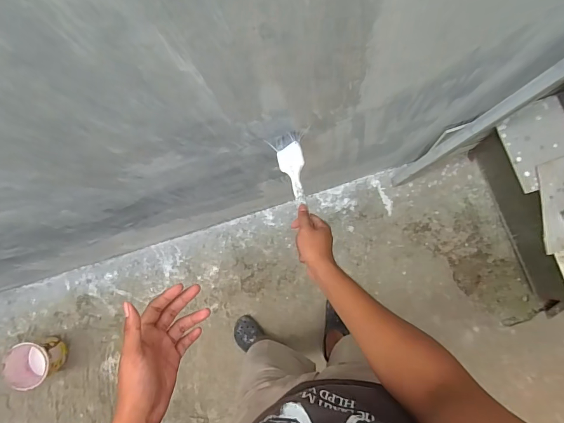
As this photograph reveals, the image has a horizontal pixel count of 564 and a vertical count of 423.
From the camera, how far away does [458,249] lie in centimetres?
136.5

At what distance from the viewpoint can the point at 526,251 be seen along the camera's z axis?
1.307 meters

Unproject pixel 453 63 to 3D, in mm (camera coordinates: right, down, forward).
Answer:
(326, -281, 693)

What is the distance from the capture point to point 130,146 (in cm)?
64.2

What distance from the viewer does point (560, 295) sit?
1.257 meters

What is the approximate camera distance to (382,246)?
1422 mm

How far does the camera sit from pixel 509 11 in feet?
1.925

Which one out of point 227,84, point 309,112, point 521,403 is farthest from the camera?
point 521,403

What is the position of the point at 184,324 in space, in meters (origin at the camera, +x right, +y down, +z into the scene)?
(-0.133, 0.154, 0.497)

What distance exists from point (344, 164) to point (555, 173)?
0.587 meters

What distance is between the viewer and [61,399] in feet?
4.672

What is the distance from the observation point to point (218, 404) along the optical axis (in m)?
1.410

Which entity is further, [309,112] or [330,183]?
[330,183]

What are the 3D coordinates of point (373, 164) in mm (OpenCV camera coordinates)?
(320, -166, 1282)

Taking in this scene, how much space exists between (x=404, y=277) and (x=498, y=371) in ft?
1.538

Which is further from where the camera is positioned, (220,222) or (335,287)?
(220,222)

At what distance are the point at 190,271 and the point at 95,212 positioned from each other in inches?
23.14

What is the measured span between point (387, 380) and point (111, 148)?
1.834 feet

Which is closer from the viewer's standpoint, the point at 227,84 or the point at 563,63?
the point at 227,84

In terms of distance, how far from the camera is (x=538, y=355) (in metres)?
1.320

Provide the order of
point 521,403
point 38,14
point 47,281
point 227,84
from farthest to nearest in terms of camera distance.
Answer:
1. point 47,281
2. point 521,403
3. point 227,84
4. point 38,14

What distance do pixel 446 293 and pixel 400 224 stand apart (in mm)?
310

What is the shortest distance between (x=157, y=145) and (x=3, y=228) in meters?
0.462
